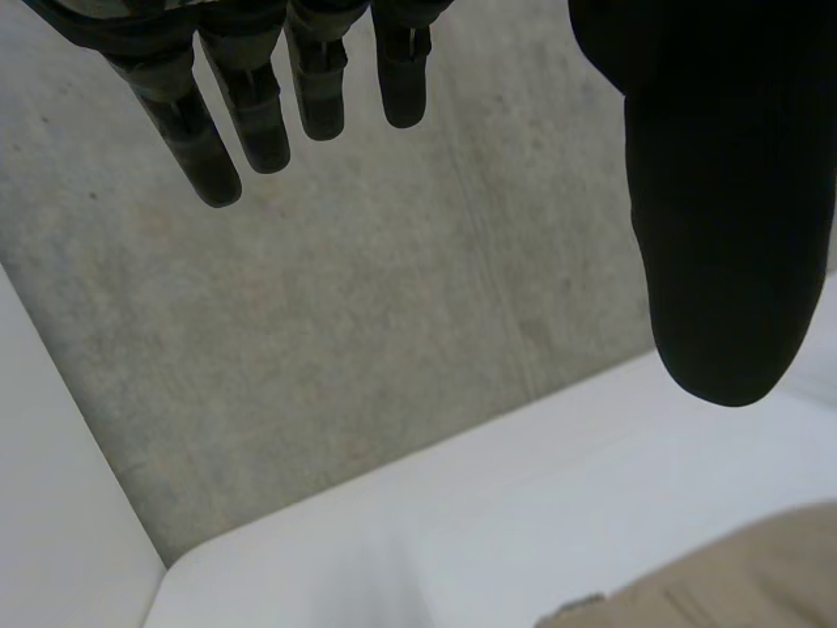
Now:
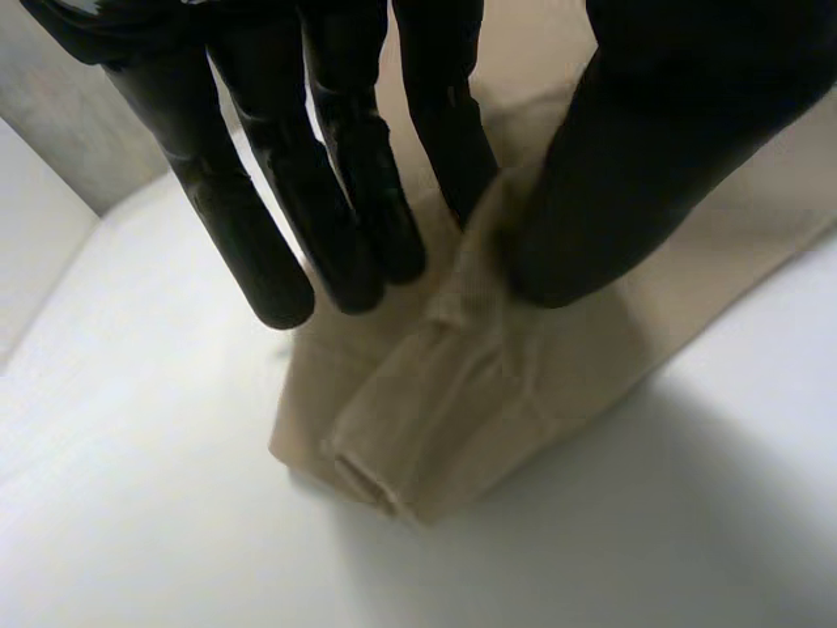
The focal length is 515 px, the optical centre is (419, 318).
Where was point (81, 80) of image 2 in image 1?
[194, 444]
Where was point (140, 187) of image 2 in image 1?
[214, 538]
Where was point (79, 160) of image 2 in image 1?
[165, 508]
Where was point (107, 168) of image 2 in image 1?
[189, 517]
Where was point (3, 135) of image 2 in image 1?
[110, 493]
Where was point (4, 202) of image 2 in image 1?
[92, 585]
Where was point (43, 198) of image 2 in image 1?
[125, 562]
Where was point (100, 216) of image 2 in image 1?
[166, 564]
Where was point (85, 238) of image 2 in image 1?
[149, 606]
